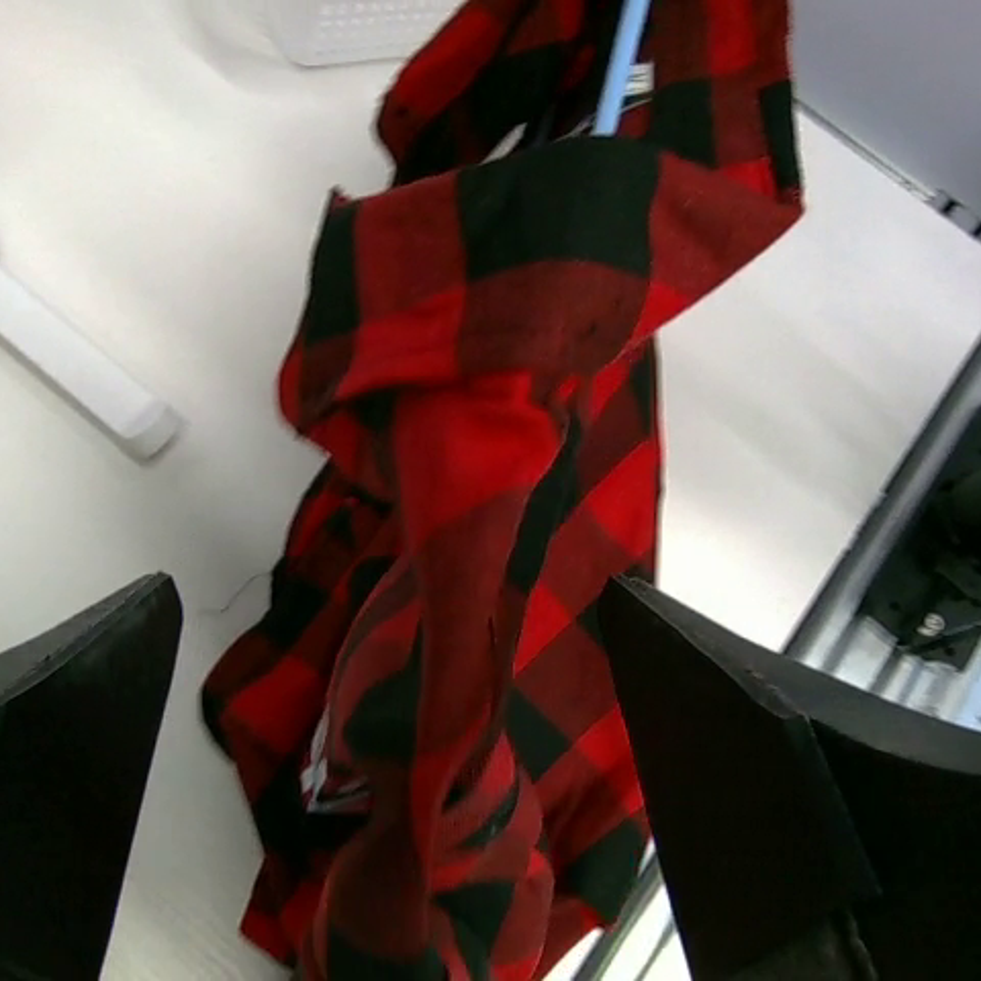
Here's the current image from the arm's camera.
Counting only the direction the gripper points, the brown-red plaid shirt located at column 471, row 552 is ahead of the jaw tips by 6 mm.
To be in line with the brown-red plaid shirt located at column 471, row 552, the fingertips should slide 14 mm to the right.
